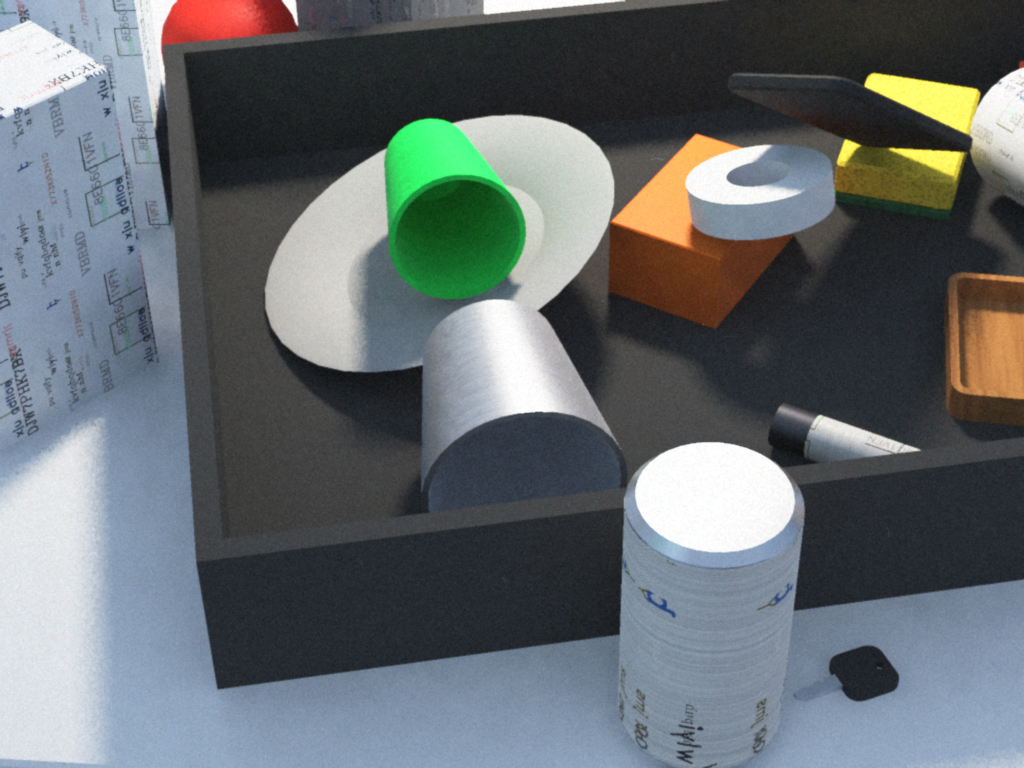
The spot at column 921, row 435: less than 200 cm from camera? Yes or no?
Yes.
how far the can at column 707, row 603 from the box at column 678, row 251
No need to be exact. Tell me briefly.
roughly 30 cm
depth of the sponge at column 908, row 169
No need to be exact. Tell me briefly.
Depth: 104 cm.
What is the depth value of the can at column 707, row 603? No need to be exact. Answer in a sentence.
Its depth is about 70 cm.
In this photo, does the spot at column 937, row 532 lie less than 62 cm from the point the shot was taken from? Yes or no?
No.
Can you tell how far the box at column 678, row 251 is from the camera? No need to be exact. Tell me briefly.
Estimated at 96 cm.
